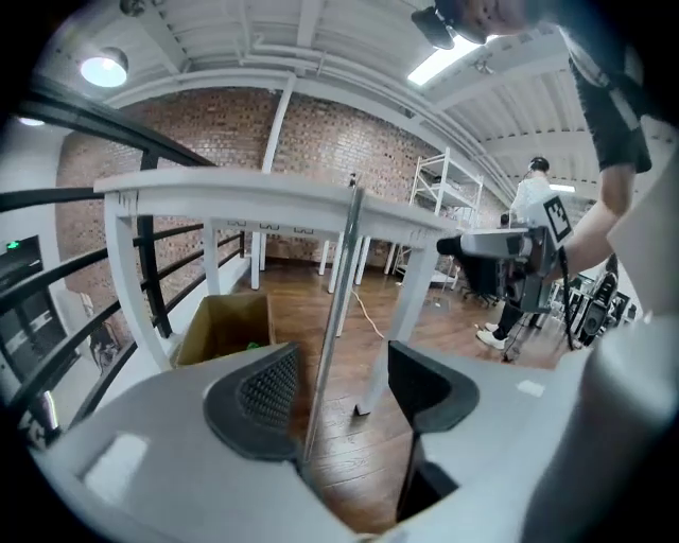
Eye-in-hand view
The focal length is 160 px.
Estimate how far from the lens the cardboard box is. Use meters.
0.64 m

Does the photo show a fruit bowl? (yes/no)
no

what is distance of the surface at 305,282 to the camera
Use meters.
1.63 m

